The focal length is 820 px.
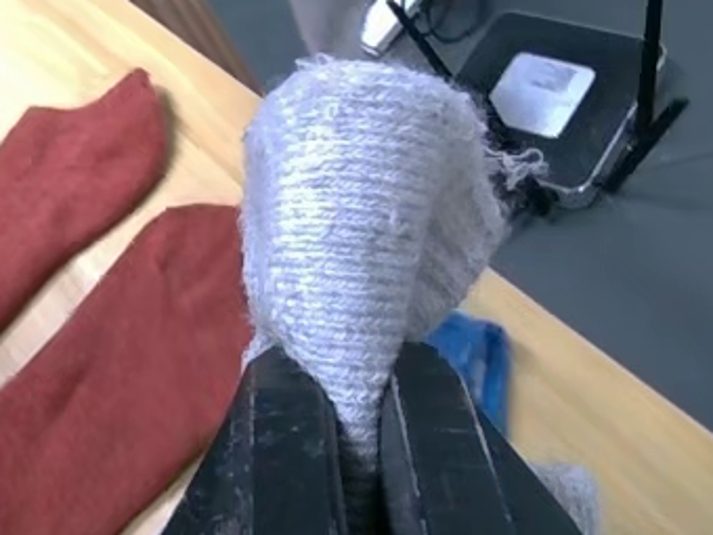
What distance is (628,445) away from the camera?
0.242 metres

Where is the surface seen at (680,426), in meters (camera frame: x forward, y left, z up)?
(0.239, -0.090, -0.045)

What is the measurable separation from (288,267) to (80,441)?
228mm

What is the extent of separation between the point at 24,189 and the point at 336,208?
0.305m

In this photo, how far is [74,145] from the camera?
0.352m

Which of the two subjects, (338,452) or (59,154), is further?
(59,154)

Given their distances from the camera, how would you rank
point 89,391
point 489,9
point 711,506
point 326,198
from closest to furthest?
1. point 326,198
2. point 711,506
3. point 89,391
4. point 489,9

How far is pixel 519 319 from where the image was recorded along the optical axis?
26.7 centimetres

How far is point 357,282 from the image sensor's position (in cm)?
8.4

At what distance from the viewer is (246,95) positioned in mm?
347

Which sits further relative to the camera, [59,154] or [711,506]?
[59,154]

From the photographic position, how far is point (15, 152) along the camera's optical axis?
364 millimetres

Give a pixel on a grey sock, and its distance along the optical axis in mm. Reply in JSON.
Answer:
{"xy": [372, 221], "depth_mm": 86}

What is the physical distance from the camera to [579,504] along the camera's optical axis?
0.332 ft

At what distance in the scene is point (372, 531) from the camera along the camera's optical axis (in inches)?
2.99

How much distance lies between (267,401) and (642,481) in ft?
0.618

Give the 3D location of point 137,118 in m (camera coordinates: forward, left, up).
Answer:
(0.342, 0.094, 0.063)
